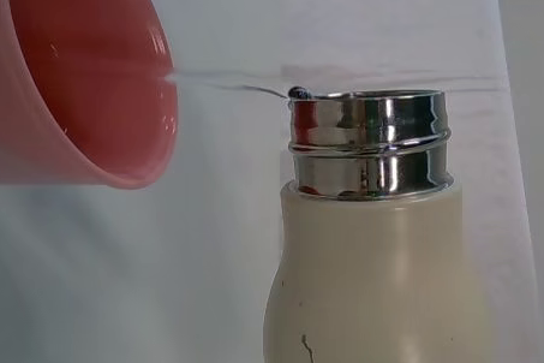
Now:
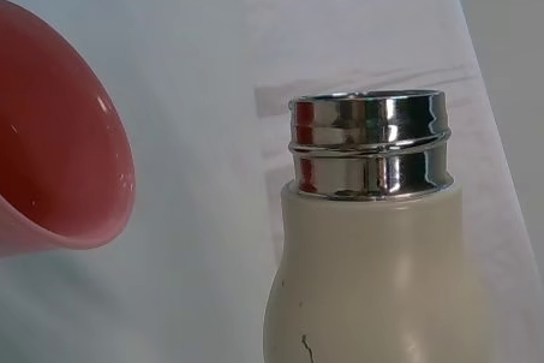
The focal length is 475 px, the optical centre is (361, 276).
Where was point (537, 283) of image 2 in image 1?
[536, 303]
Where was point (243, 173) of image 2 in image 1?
[259, 149]
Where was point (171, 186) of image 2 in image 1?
[190, 149]
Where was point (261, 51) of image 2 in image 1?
[291, 30]
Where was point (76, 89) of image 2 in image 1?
[130, 19]
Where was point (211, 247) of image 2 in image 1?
[220, 217]
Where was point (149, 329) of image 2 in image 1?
[150, 291]
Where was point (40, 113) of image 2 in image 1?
[86, 39]
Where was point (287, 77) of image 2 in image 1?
[315, 61]
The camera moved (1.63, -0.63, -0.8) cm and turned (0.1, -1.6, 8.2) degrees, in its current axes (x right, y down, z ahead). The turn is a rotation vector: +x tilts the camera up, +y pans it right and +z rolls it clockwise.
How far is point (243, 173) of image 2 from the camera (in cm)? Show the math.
Same point in image 1: (259, 149)
Lens distortion: small
Without the rotation = (259, 149) rotated by (-0.1, 1.6, -8.2) degrees = (256, 165)
Shift in x = 256 - 243 = 13 px
Pixels from centre = 256 - 361 = -105 px
Depth = (focal length * move right - pixels from centre * move ahead) / shift = (475 * 1.63 - (-105) * (-0.8)) / 13 = (774.25 - 84) / 13 = 690.25 / 13 = 53.1 cm
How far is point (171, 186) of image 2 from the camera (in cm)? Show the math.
Same point in image 1: (190, 149)
Lens distortion: small
Without the rotation = (190, 149) rotated by (-0.1, 1.6, -8.2) degrees = (189, 176)
Shift in x = 189 - 171 = 18 px
Pixels from centre = 189 - 361 = -172 px
Depth = (focal length * move right - pixels from centre * move ahead) / shift = (475 * 1.63 - (-172) * (-0.8)) / 18 = (774.25 - 137.6) / 18 = 636.65 / 18 = 35.4 cm
